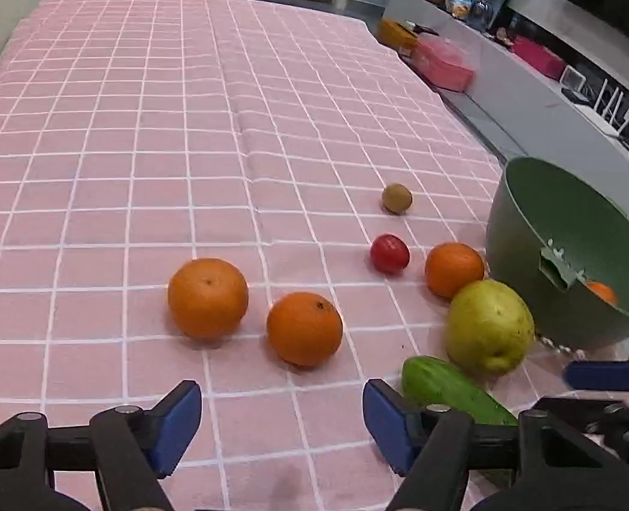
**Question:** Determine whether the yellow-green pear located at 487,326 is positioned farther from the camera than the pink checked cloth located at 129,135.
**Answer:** No.

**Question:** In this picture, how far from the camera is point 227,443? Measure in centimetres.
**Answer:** 22 cm.

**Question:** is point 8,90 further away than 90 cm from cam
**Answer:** No.

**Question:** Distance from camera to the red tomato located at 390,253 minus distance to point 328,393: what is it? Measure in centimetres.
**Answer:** 8 cm.

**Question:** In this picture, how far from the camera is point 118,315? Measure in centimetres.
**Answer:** 25 cm.

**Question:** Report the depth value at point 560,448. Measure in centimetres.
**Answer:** 8 cm.

